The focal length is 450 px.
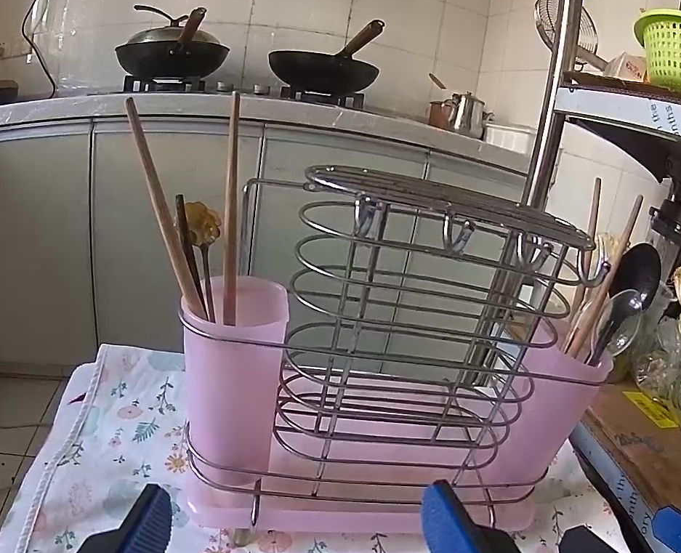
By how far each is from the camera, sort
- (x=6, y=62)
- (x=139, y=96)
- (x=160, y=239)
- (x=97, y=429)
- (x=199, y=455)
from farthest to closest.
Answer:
(x=6, y=62) > (x=160, y=239) > (x=139, y=96) > (x=97, y=429) > (x=199, y=455)

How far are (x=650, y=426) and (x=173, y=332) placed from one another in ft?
3.488

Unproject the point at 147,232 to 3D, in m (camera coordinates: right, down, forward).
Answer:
(-0.451, -0.119, 0.994)

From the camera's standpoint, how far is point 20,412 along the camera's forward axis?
0.923 meters

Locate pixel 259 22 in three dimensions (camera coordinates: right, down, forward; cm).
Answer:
(-25.0, -90.1, 136.3)

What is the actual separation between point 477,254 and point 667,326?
687mm

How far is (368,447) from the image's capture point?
1.061 feet

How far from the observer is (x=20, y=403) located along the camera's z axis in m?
0.951

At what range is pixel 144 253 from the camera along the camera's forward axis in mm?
1010

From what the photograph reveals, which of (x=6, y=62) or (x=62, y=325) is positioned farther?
(x=6, y=62)

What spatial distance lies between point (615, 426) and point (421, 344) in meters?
0.829

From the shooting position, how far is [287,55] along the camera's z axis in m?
1.122

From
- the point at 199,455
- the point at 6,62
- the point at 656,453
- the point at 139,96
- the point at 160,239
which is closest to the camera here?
the point at 199,455

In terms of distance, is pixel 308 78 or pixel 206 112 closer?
pixel 206 112

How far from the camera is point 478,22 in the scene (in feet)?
4.881

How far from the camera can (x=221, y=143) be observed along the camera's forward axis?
3.159 ft

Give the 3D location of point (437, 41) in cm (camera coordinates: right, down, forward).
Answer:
(37.2, -89.7, 149.6)

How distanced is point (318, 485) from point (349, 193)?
0.190m

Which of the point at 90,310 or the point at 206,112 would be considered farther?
the point at 90,310

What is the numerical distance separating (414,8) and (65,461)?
1.709 m

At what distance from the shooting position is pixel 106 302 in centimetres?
103.1

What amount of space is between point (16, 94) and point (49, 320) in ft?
2.652

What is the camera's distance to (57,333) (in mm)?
1026
